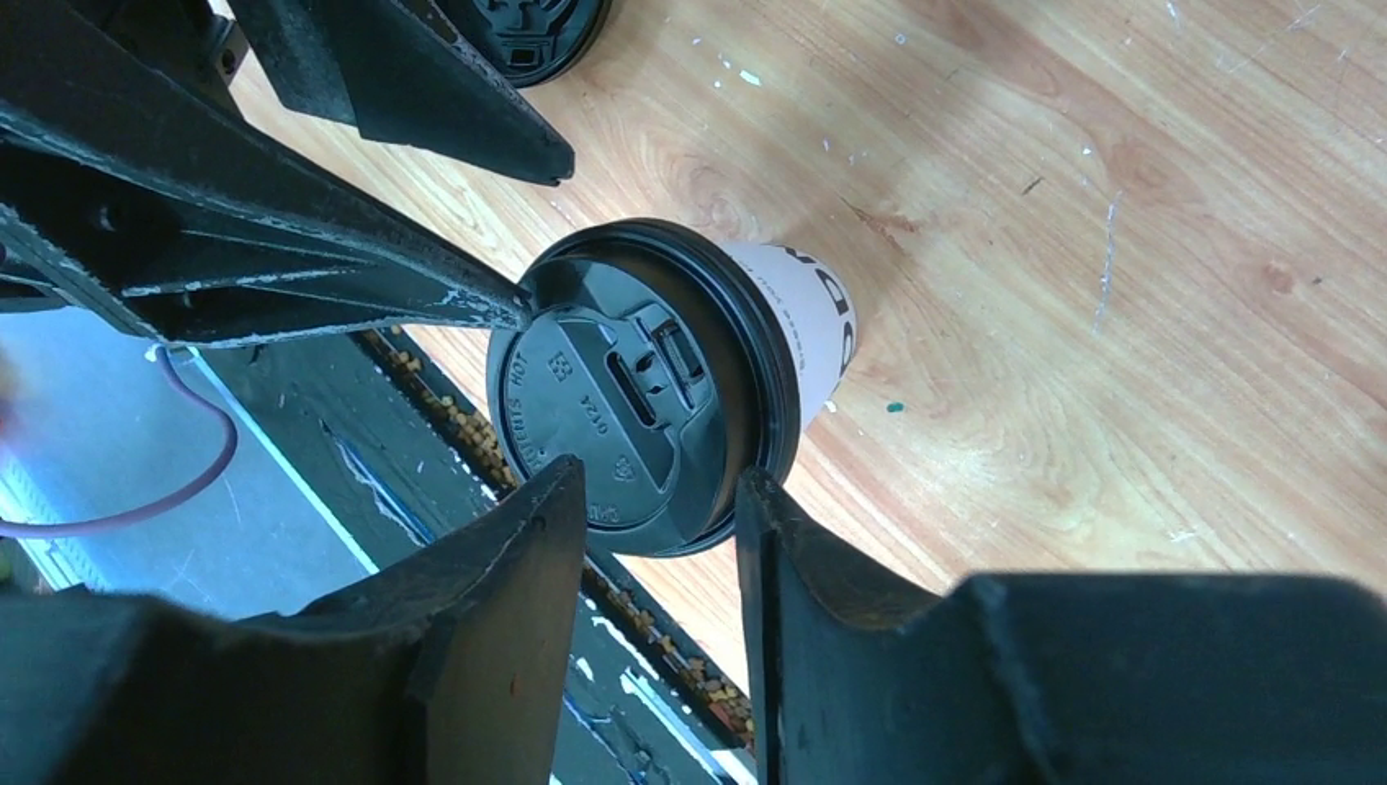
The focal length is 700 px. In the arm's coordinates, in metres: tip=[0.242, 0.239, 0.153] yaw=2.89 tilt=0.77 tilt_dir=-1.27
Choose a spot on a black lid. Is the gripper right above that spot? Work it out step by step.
Black lid: at (638, 385)
Where the gripper would land: (690, 453)
Gap right in the image ≈ -0.014 m
Gap up in the image ≈ 0.014 m
Image right, in the arm's axes = (cos(yaw), sin(yaw)) = (cos(2.89), sin(2.89)) = (-0.969, 0.249)
Image up, in the arm's axes = (-sin(yaw), cos(yaw)) = (-0.249, -0.969)
Move = gap right * image right + gap up * image up = -0.014 * (-0.969, 0.249) + 0.014 * (-0.249, -0.969) = (0.010, -0.017) m
New position = tip + move = (0.242, 0.239) + (0.010, -0.017) = (0.252, 0.222) m
Distance to move = sqrt(0.010^2 + (-0.017)^2) = 0.01972 m
Lined up (within 0.02 m)? 0.01972 < 0.02, so yes
